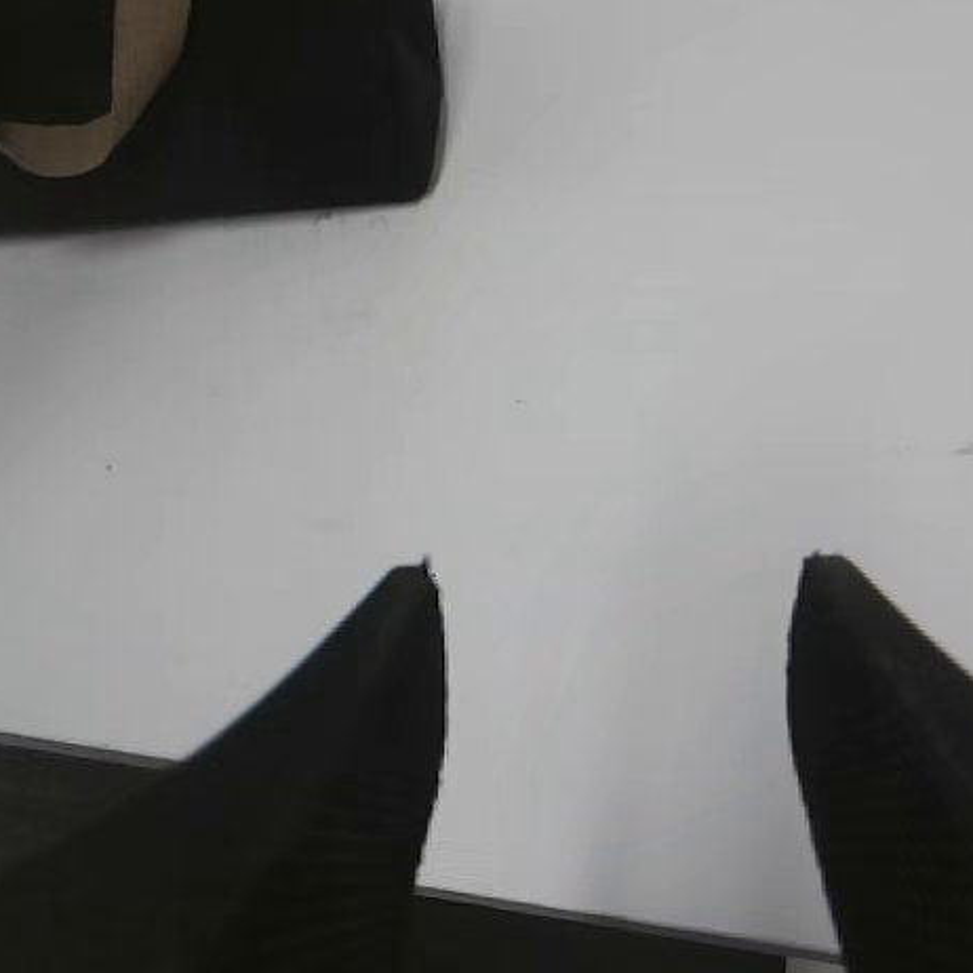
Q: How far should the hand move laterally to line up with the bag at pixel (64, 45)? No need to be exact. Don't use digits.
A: twenty centimetres to the left
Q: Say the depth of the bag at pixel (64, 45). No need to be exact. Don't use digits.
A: thirty-eight centimetres
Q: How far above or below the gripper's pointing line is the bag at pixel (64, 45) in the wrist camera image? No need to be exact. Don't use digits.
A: four centimetres up
